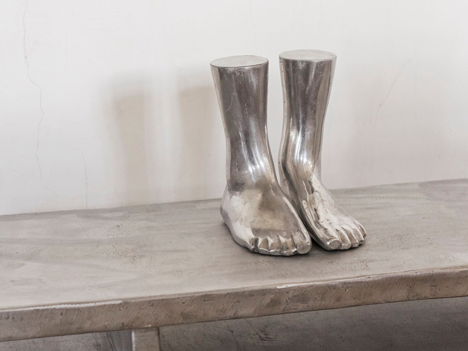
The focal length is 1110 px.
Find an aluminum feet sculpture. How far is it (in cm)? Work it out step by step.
Location: (296, 157)
Endpoints: (263, 58), (293, 253)
Apparent size = √((293 - 263)² + (253 - 58)²) = 197 px
Real size ≈ 29.6 cm
Depth = focal length · real size / apparent size = 1110 · 29.6 / 197 = 166.8 cm
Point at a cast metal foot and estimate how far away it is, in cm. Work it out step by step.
Location: (307, 149)
Endpoints: (297, 51), (327, 249)
Apparent size = √((327 - 297)² + (249 - 51)²) = 200 px
Real size ≈ 30.4 cm
Depth = focal length · real size / apparent size = 1110 · 30.4 / 200 = 168.7 cm
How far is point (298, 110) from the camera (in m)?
1.690
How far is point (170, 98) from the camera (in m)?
1.891
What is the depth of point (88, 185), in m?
1.903
